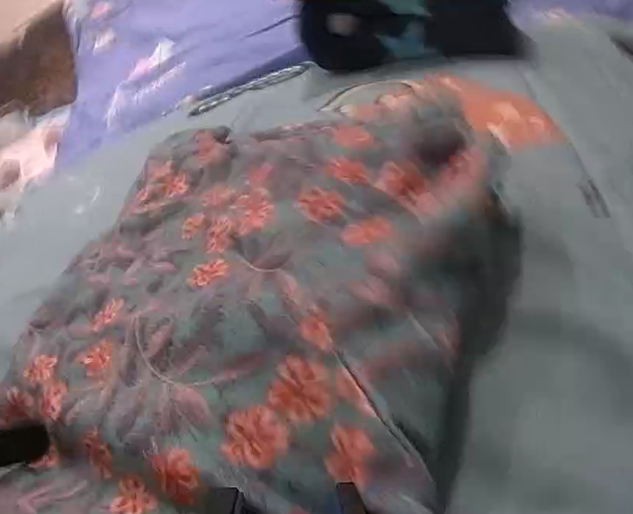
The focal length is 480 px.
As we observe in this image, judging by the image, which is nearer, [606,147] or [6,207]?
[606,147]

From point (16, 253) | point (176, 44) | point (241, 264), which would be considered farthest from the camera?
point (176, 44)

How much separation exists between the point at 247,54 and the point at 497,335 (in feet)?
2.562

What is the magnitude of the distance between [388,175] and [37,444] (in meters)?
0.178

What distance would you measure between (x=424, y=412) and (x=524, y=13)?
0.756 meters

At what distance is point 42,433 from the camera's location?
15.8 centimetres

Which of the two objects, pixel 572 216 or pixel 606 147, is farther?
pixel 606 147

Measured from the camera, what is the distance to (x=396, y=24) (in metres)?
0.384

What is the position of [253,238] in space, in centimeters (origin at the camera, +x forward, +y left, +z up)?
(18.2, 2.4, 0.7)

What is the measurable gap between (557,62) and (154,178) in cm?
33.7

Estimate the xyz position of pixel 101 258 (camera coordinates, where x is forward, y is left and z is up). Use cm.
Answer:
(23.0, 10.9, 0.3)

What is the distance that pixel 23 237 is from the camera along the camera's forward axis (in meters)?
0.461

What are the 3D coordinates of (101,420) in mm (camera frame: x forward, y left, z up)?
(141, 71, -51)

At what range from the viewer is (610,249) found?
169mm

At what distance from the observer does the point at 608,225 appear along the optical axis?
181 millimetres

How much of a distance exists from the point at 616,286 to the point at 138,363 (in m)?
0.173

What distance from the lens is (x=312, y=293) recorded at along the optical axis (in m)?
0.143

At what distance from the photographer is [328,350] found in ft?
0.416

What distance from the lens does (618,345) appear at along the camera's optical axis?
5.24 inches

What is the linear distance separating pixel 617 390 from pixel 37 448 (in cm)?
20.8

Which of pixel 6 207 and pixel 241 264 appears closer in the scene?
pixel 241 264

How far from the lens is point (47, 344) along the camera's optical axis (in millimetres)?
190

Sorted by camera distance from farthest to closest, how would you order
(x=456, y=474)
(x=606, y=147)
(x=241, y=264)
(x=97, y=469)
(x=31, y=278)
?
(x=31, y=278)
(x=606, y=147)
(x=241, y=264)
(x=97, y=469)
(x=456, y=474)
